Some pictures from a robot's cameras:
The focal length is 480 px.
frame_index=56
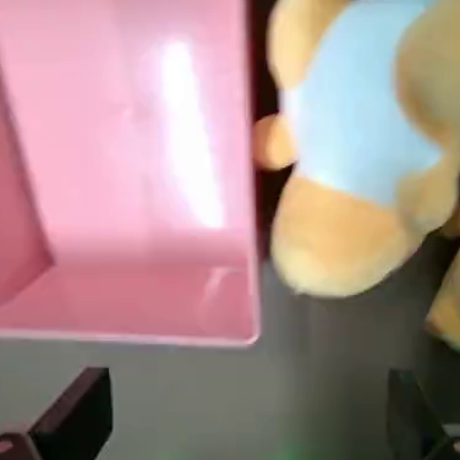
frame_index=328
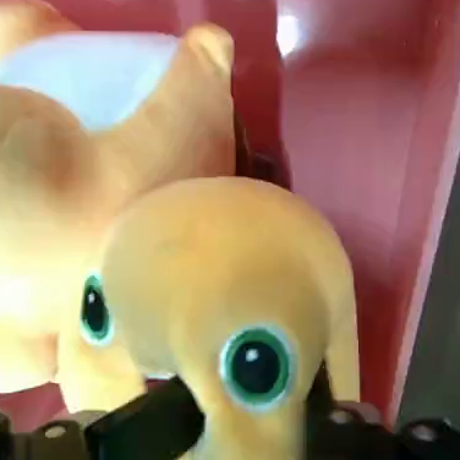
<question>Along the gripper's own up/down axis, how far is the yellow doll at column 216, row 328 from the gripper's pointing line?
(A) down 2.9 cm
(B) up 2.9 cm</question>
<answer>B</answer>
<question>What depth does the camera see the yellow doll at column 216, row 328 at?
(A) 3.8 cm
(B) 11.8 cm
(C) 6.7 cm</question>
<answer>B</answer>
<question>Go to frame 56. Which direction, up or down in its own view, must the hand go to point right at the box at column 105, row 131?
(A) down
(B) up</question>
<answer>B</answer>
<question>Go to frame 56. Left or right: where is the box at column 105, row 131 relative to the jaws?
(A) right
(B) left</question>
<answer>B</answer>
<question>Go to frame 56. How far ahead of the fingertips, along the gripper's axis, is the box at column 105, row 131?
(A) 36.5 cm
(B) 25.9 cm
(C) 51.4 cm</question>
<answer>B</answer>
